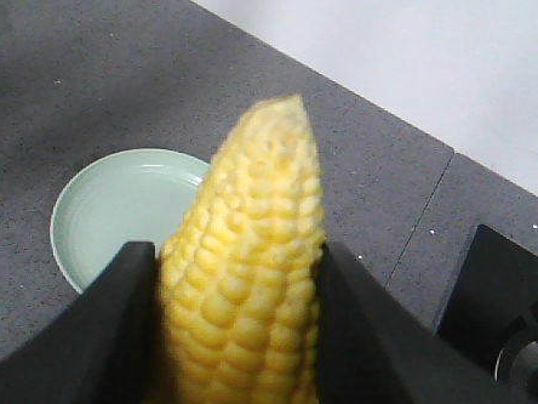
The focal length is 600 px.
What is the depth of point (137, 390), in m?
0.103
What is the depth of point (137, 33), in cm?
81.2
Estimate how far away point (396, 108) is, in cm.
81.0
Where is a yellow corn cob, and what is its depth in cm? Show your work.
Location: (233, 376)
Opposite edges: (161, 269), (314, 274)
Size in pixels = √((314 - 161)² + (274 - 269)²) = 153 px
Actual size ≈ 2.9 cm
Distance = focal length × actual size / size in pixels = 600 × 2.9 / 153 = 11.4 cm
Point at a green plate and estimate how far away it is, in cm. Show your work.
Location: (133, 194)
Opposite edges: (52, 246), (204, 163)
Size in pixels = √((204 - 52)² + (246 - 163)²) = 173 px
Actual size ≈ 17.9 cm
Distance = focal length × actual size / size in pixels = 600 × 17.9 / 173 = 62.1 cm
